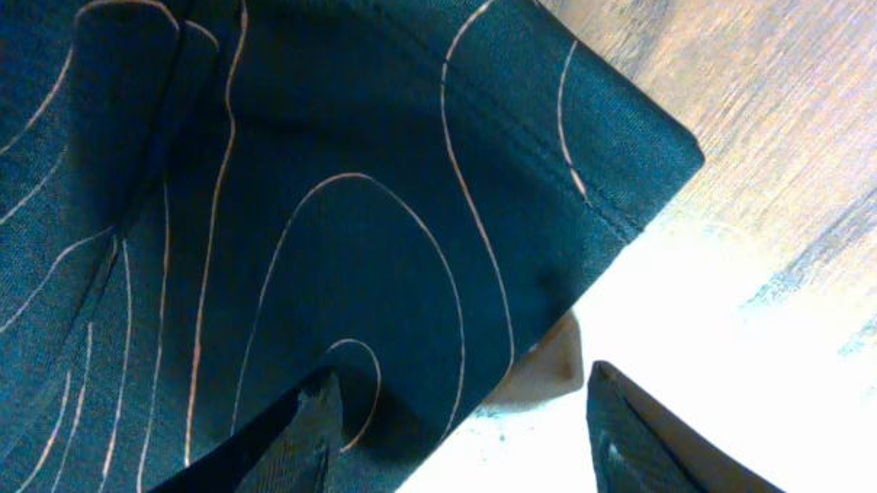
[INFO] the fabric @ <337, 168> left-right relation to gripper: left
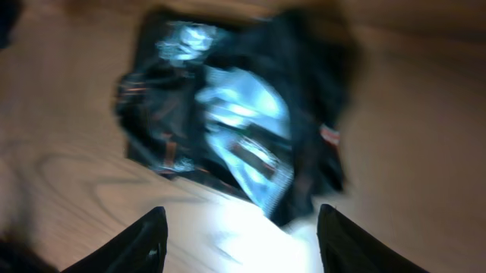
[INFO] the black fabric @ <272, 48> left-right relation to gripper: right
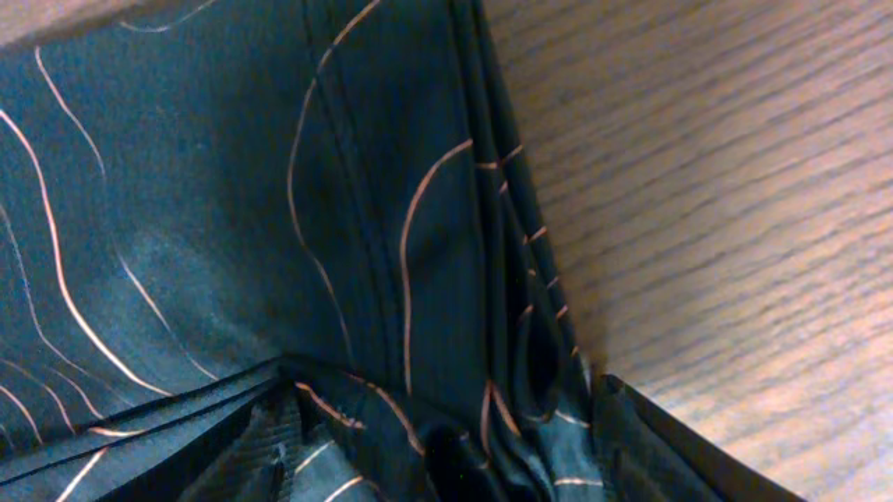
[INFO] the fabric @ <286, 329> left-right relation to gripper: left
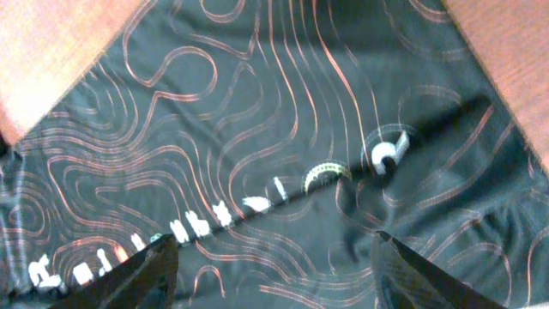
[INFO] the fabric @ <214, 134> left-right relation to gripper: left
